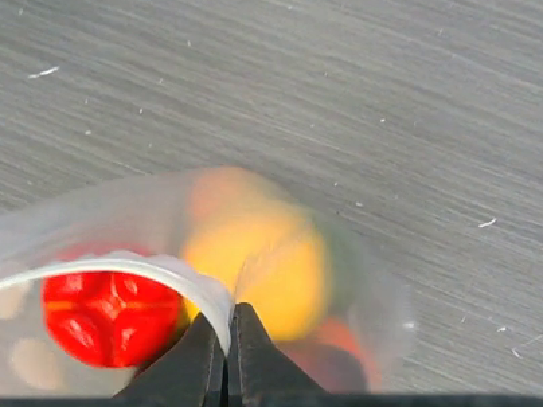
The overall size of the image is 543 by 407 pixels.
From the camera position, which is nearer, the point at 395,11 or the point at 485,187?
the point at 485,187

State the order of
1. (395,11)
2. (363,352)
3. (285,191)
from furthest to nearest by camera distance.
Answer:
(395,11) > (285,191) > (363,352)

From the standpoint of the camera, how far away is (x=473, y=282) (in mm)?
364

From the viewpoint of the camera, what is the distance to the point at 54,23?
0.409m

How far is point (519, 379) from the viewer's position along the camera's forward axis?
1.145 ft

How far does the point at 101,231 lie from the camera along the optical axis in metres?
0.373

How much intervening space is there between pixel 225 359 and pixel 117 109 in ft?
1.069

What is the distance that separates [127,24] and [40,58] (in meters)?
0.071

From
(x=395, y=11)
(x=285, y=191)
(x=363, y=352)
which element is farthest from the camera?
(x=395, y=11)

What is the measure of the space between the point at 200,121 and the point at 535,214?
0.797 ft

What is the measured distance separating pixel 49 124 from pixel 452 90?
0.296 m

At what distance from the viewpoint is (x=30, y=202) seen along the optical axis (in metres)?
0.376

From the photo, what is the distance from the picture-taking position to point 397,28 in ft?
1.332

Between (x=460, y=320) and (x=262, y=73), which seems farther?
(x=262, y=73)

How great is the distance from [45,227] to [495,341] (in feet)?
1.058

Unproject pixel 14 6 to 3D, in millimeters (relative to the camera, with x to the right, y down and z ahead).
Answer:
(-202, -155, 413)

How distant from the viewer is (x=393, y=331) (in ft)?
1.168

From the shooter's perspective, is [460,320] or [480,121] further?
[480,121]

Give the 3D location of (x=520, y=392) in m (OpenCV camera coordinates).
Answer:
(0.164, 0.125, 0.347)

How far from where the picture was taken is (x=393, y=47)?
40.3 centimetres

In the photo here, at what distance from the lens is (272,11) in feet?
1.345

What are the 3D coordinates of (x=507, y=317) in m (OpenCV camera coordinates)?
(0.158, 0.077, 0.358)

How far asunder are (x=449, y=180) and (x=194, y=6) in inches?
9.02
